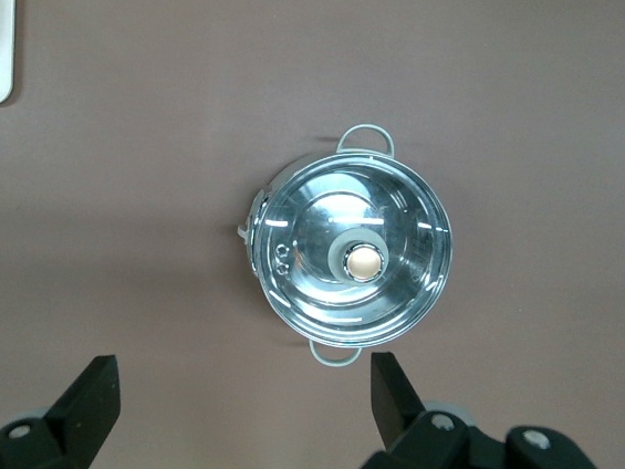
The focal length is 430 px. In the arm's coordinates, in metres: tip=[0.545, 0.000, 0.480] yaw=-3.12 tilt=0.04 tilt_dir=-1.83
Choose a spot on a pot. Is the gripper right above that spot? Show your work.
Pot: at (345, 236)
Where the gripper would land: (259, 229)
Gap right in the image ≈ 0.099 m
Gap up in the image ≈ -0.003 m
Image right, in the arm's axes = (cos(yaw), sin(yaw)) = (cos(-3.12), sin(-3.12)) = (-1.000, -0.022)
Image up, in the arm's axes = (-sin(yaw), cos(yaw)) = (0.022, -1.000)
Move = gap right · image right + gap up · image up = 0.099 · (-1.000, -0.022) + (-0.003) · (0.022, -1.000) = (-0.099, 0.001) m
Target = tip + move = (0.545, 0.000) + (-0.099, 0.001) = (0.446, 0.001) m
Distance to move = √((-0.099)² + 0.001²) = 0.099 m
Lined up (within 0.02 m)? 0.099 ≥ 0.02, so no
